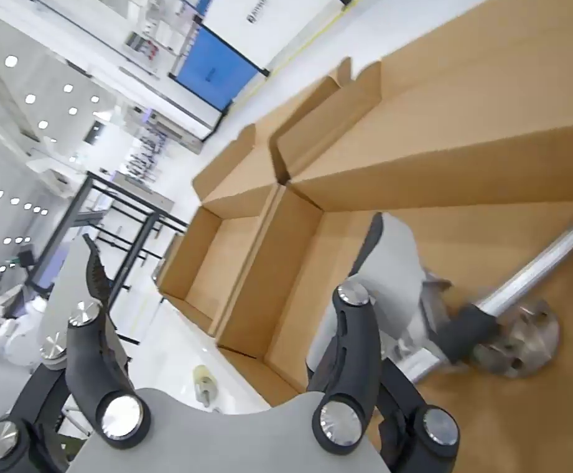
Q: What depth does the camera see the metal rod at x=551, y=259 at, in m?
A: 0.196
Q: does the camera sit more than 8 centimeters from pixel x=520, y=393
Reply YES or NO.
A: YES.
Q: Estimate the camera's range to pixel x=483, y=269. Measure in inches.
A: 9.0
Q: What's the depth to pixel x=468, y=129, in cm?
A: 21.7
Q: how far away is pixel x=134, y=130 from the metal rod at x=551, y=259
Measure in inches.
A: 205.4
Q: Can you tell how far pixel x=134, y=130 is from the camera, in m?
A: 4.377
